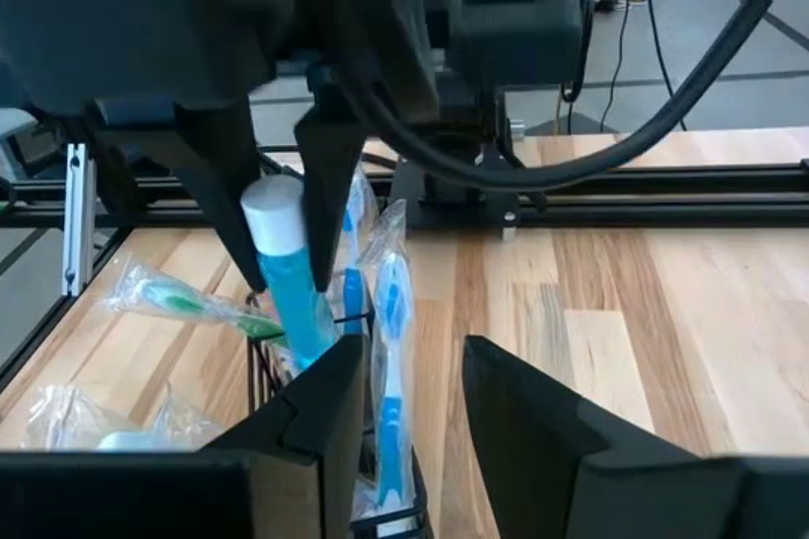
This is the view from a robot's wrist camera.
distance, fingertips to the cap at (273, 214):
3.0 inches
